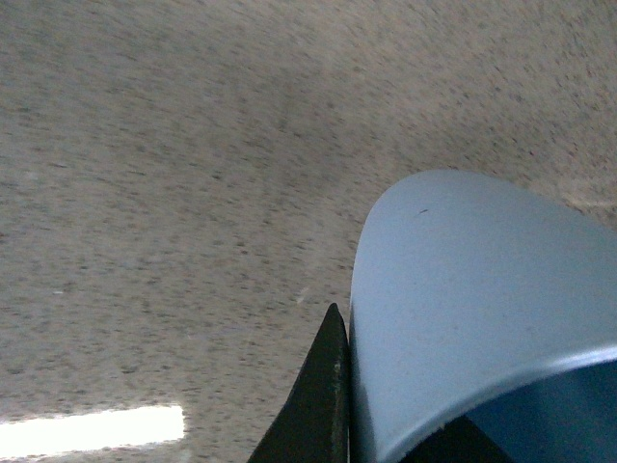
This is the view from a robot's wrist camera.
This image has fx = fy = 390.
Operator: From the camera, how far is pixel 262,135? I need it in centimetres. Format: JSON
Robot: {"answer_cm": 21.5}
Operator: From the camera, how far is pixel 400,48? I need it in centimetres. Format: JSON
Robot: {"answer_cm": 21.8}
Operator: From the camera, how far is pixel 456,321? I need it in centimetres. Format: JSON
Robot: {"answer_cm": 6.5}
Operator: From the camera, how far is pixel 96,181? I need it in centimetres. Format: JSON
Robot: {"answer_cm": 21.0}
Operator: From the camera, how far is pixel 159,361? I need it in centimetres. Format: JSON
Robot: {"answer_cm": 21.3}
Operator: From the camera, how far is pixel 419,284? I need it in centimetres. Format: JSON
Robot: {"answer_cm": 7.7}
